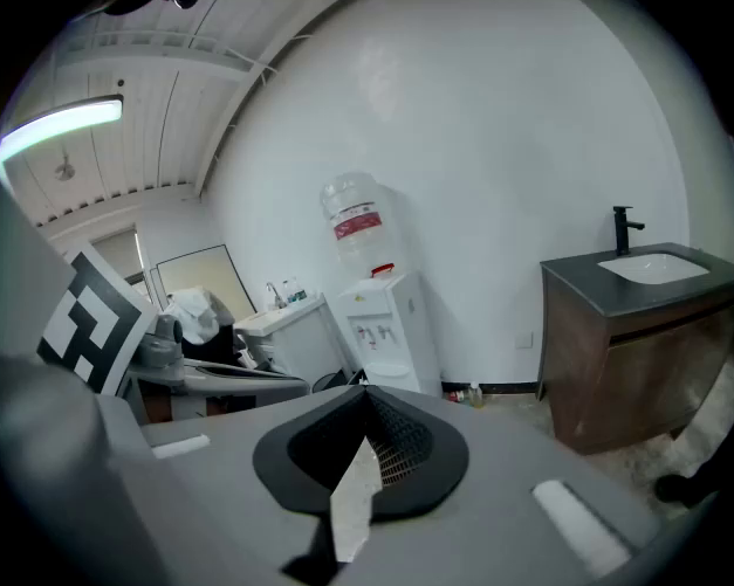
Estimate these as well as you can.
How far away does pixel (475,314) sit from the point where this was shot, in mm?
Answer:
745
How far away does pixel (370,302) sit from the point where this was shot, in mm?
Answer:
699
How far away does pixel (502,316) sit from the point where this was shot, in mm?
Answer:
682
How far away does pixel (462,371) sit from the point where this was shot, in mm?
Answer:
887
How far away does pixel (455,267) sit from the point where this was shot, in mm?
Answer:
720
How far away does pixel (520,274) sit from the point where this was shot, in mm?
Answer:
585
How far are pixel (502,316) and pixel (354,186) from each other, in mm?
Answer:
856
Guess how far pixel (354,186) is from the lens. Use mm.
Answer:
652
